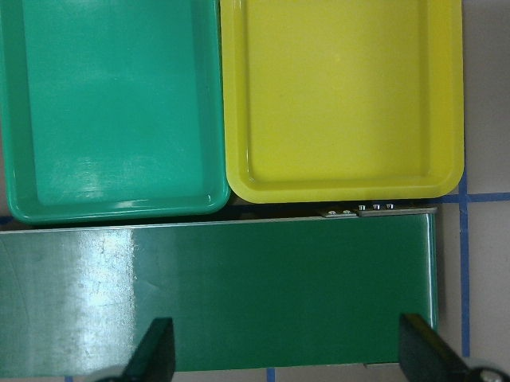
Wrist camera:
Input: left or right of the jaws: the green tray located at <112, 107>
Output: left
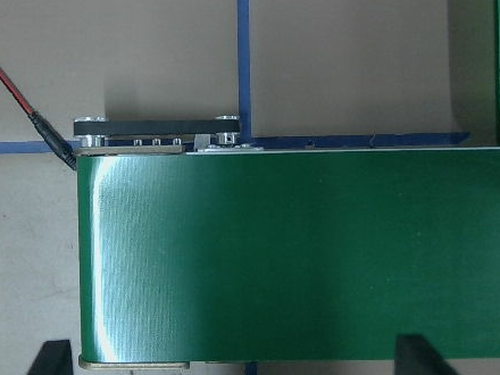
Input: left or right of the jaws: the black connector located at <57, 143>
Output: left
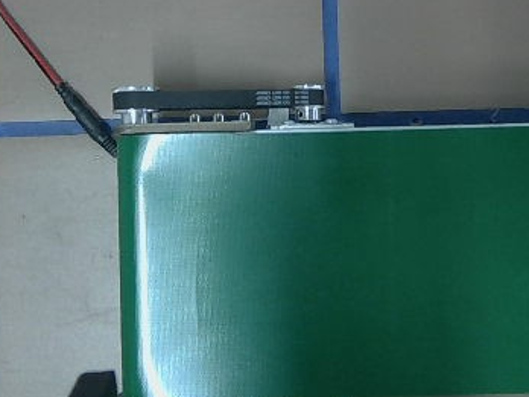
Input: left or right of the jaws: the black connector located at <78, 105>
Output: left
